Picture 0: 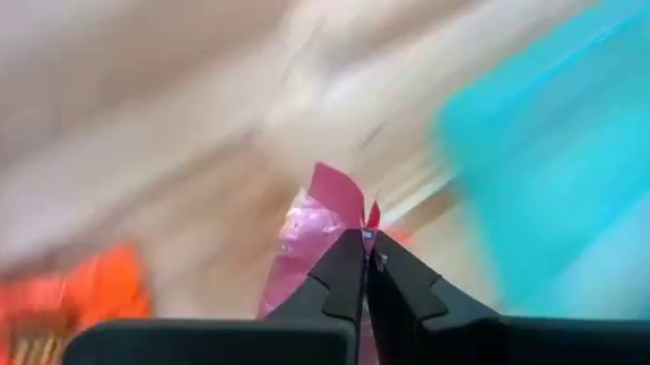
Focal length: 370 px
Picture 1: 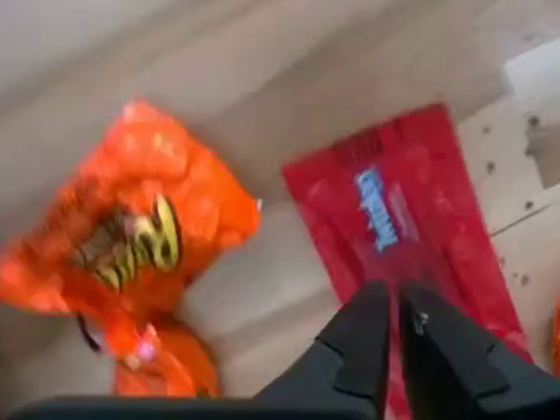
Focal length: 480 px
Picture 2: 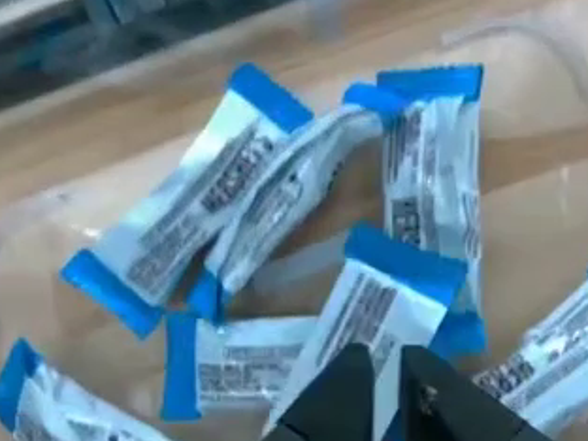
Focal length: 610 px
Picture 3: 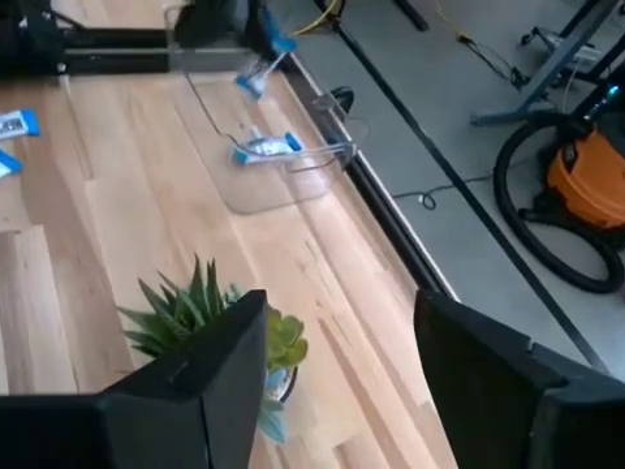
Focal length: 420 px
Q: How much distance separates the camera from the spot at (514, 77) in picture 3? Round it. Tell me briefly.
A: Looks like 305 cm.
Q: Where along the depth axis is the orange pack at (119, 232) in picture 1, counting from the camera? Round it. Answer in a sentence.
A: I'd say 14 cm.
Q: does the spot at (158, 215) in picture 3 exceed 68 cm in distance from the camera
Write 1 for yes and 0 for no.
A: 0
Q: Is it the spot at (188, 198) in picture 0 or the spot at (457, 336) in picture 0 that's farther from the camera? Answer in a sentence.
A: The spot at (188, 198) in picture 0 is the more distant one.
